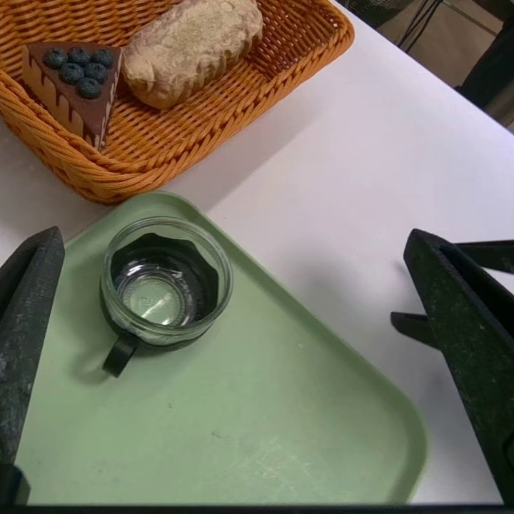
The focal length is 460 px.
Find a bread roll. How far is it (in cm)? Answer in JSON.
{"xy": [185, 48], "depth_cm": 36.7}
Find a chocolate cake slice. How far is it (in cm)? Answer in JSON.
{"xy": [71, 70], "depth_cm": 30.9}
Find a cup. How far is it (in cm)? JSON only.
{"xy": [165, 275], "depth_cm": 31.3}
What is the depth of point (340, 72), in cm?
50.1
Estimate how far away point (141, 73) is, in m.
0.351
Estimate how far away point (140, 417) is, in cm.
27.6
